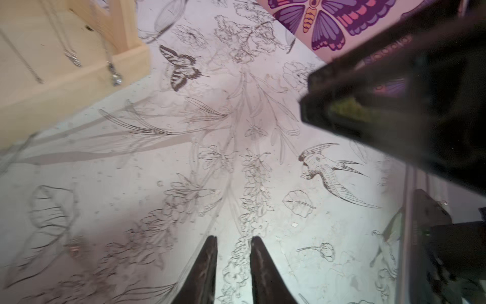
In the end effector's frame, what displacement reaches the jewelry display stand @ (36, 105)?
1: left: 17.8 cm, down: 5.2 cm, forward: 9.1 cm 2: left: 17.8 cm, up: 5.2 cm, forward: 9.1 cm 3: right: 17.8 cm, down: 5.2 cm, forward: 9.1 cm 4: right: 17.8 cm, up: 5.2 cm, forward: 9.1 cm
2
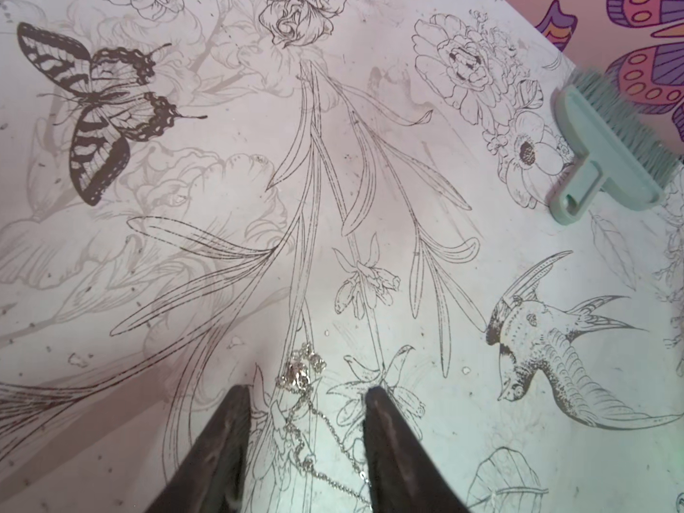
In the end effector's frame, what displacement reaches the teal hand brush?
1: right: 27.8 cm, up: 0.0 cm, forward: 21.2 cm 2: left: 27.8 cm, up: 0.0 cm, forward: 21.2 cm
1
